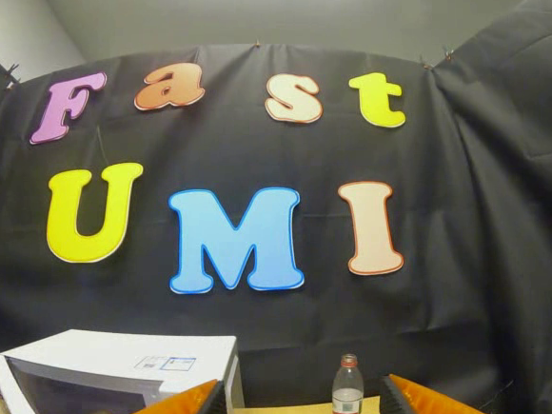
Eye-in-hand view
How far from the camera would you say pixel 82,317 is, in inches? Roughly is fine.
26 inches
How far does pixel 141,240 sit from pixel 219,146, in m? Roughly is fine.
0.37 meters
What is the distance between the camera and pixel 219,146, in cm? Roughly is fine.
86 centimeters
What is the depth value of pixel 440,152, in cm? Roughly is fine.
92 centimeters
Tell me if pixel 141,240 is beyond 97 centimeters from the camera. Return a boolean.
False
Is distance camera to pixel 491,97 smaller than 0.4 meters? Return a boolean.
False
